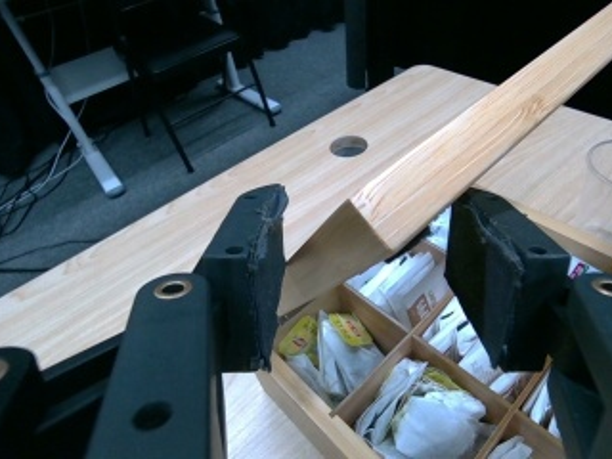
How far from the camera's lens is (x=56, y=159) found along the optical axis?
5.890 ft

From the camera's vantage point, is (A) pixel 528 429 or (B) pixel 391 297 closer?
(A) pixel 528 429

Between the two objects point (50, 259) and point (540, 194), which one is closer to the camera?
point (540, 194)

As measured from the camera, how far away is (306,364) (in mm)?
266

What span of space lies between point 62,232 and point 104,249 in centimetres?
124.8

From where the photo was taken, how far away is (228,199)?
49.5 cm

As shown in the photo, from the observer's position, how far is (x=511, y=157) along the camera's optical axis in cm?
47.6

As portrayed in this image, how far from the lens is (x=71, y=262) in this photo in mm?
457

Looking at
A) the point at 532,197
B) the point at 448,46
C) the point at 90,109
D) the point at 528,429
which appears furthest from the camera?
the point at 90,109

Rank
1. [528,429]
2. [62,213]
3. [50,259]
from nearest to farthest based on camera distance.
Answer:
[528,429]
[50,259]
[62,213]

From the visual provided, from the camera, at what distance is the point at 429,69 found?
0.665 m

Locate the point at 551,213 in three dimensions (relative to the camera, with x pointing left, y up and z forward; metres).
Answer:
(-0.252, 0.017, 0.405)

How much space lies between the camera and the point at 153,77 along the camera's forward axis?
4.710 ft

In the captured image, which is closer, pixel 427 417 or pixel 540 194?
pixel 427 417

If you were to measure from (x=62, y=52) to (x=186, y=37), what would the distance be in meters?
0.551

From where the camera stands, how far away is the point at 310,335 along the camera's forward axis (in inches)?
11.18

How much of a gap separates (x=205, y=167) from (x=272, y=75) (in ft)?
2.704

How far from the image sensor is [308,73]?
2.191 m

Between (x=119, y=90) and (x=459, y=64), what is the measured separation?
1580mm

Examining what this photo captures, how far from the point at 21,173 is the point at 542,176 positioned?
2.010 meters

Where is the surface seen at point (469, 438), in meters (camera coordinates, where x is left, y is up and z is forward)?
(-0.090, -0.115, 0.219)

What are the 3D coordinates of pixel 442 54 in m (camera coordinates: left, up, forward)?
(-0.388, 0.495, 1.138)

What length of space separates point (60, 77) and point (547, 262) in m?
1.917
